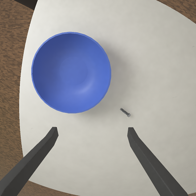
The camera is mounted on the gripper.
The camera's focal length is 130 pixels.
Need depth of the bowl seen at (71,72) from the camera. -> Approximately 26.4 centimeters
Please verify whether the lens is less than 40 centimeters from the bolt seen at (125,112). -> Yes
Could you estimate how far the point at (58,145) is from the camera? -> Approximately 34.2 centimeters
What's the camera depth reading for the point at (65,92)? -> Approximately 27.3 centimeters
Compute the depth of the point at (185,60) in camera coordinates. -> Approximately 24.5 centimeters
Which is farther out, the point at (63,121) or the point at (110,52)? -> The point at (63,121)
